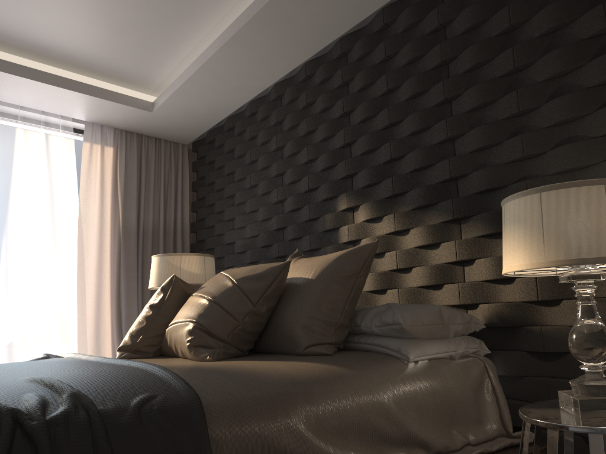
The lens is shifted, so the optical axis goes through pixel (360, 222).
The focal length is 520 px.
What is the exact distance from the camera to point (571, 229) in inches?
54.1

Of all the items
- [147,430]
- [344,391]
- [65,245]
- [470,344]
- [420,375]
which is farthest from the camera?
[65,245]

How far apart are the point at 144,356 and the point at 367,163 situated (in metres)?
1.55

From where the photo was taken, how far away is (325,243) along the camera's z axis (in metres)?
3.27

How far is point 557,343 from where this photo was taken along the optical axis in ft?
6.57

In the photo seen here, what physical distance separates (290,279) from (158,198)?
3.10 metres

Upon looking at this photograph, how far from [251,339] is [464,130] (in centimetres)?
135

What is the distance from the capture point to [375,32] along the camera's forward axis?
9.98 ft

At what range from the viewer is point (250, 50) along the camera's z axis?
3.40m

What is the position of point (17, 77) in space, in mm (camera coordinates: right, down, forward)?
(-2394, -1008, 3637)

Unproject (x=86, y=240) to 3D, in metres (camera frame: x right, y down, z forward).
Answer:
(-2.27, 0.15, 4.32)

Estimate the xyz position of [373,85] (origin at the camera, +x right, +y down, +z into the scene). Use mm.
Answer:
(79, -795, 3030)

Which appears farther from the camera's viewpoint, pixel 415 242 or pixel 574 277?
pixel 415 242

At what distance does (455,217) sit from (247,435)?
1.41 meters

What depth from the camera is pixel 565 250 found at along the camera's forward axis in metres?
1.37

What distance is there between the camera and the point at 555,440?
4.49ft

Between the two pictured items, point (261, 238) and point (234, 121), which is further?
point (234, 121)

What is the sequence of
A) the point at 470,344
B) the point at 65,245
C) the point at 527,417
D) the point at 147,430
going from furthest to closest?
the point at 65,245
the point at 470,344
the point at 527,417
the point at 147,430

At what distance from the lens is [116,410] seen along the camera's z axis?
4.07 feet

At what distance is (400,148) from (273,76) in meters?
1.47

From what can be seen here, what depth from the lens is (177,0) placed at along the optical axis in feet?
10.3

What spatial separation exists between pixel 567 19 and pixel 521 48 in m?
0.22
